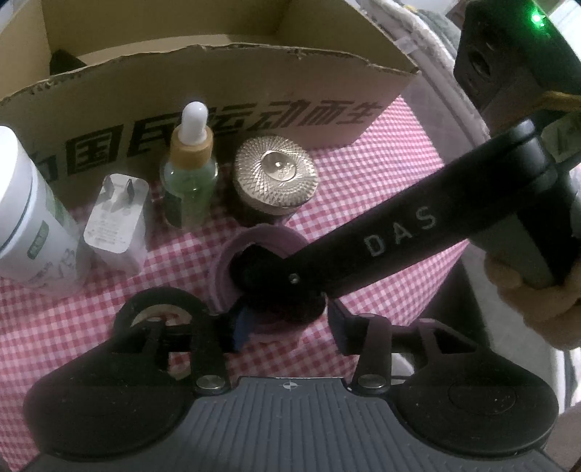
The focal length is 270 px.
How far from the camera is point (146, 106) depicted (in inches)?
4.20

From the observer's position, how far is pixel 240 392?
5.8cm

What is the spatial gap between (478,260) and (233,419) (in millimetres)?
683

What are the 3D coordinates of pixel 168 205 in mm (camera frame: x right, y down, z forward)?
(-71, -20, 144)

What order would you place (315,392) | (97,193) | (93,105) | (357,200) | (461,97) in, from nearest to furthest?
1. (315,392)
2. (93,105)
3. (97,193)
4. (357,200)
5. (461,97)

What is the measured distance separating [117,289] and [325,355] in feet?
0.47

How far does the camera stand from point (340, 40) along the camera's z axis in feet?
0.71

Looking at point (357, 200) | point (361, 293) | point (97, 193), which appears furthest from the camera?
point (357, 200)

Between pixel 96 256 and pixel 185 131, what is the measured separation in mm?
107

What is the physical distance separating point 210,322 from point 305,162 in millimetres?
120

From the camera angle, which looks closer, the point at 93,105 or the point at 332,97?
the point at 93,105

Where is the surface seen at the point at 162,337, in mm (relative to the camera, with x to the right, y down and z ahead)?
(-45, 33, 82)

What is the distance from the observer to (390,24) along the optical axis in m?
0.50

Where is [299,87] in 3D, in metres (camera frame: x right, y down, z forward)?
(0.004, -0.091, 0.145)

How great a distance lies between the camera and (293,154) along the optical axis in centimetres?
17.3

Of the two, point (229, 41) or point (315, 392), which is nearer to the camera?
point (315, 392)

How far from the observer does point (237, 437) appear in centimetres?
4.4

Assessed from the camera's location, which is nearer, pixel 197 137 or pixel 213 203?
pixel 197 137

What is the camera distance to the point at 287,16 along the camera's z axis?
25.8cm

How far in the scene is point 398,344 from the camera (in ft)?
0.29

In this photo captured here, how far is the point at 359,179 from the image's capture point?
0.25 m

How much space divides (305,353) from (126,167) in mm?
166

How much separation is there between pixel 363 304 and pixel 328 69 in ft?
0.55
